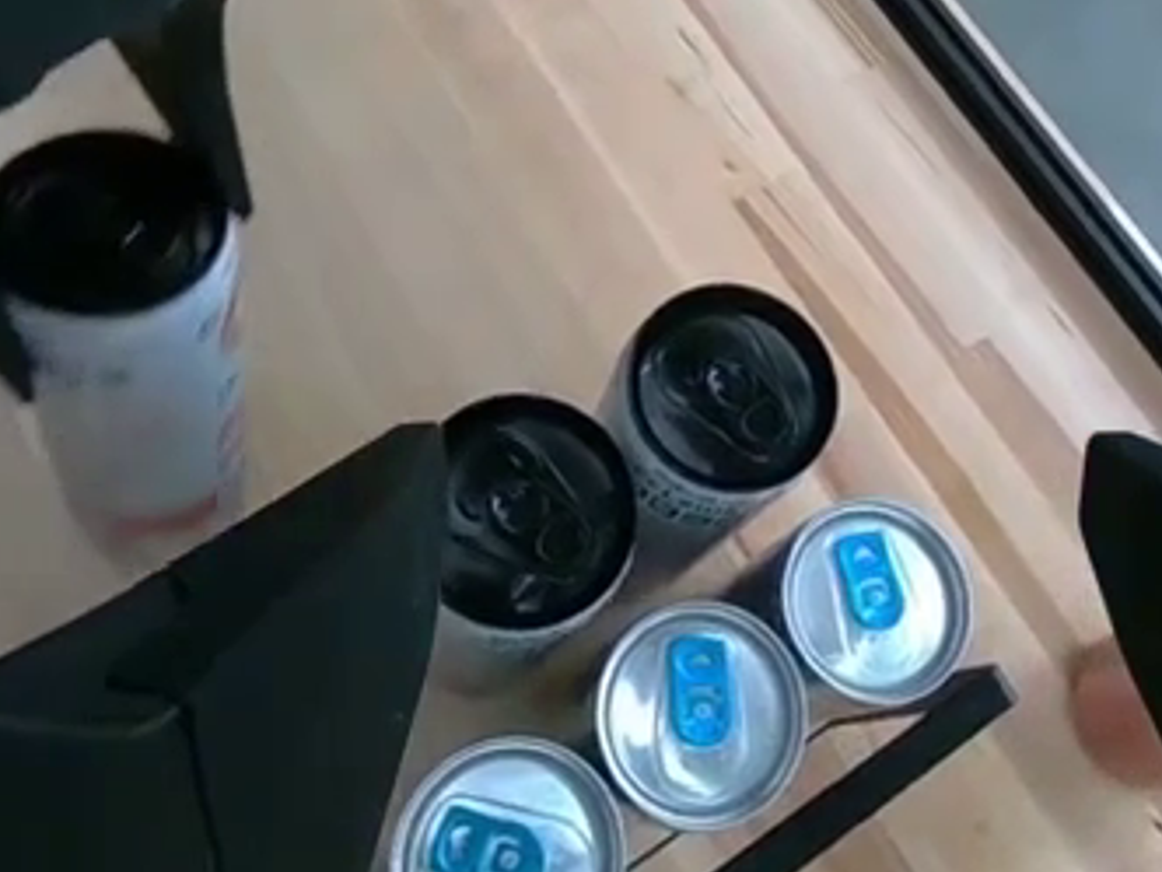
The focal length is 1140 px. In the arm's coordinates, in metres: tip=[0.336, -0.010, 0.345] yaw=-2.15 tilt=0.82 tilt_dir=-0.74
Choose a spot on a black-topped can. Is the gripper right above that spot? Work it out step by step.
Black-topped can: pixel (722, 383)
Going straight down, the gripper lands at: (601, 673)
Error right in the picture ≈ 0.026 m
Error up in the picture ≈ 0.067 m
Picture right, in the arm's axes = (cos(yaw), sin(yaw)) = (cos(-2.15), sin(-2.15)) = (-0.547, -0.837)
Picture up, in the arm's axes = (-sin(yaw), cos(yaw)) = (0.837, -0.547)
Move = error right * picture right + error up * picture up = 0.026 * (-0.547, -0.837) + 0.067 * (0.837, -0.547) = (0.042, -0.058) m
Target = tip + move = (0.336, -0.010) + (0.042, -0.058) = (0.378, -0.068) m
Distance to move = sqrt(0.042^2 + (-0.058)^2) = 0.072 m
Lined up (within 0.02 m)? 0.072 >= 0.02, so no
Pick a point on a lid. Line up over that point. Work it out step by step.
Lid: pixel (701, 691)
Going straight down, the gripper lands at: (601, 673)
Error right in the picture ≈ 0.024 m
Error up in the picture ≈ -0.004 m
Picture right, in the arm's axes = (cos(yaw), sin(yaw)) = (cos(-2.15), sin(-2.15)) = (-0.547, -0.837)
Picture up, in the arm's axes = (-sin(yaw), cos(yaw)) = (0.837, -0.547)
Move = error right * picture right + error up * picture up = 0.024 * (-0.547, -0.837) + (-0.004) * (0.837, -0.547) = (-0.016, -0.018) m
Target = tip + move = (0.336, -0.010) + (-0.016, -0.018) = (0.320, -0.028) m
Distance to move = sqrt((-0.016)^2 + (-0.018)^2) = 0.024 m
Lined up already (within 0.02 m)? 0.024 >= 0.02, so no
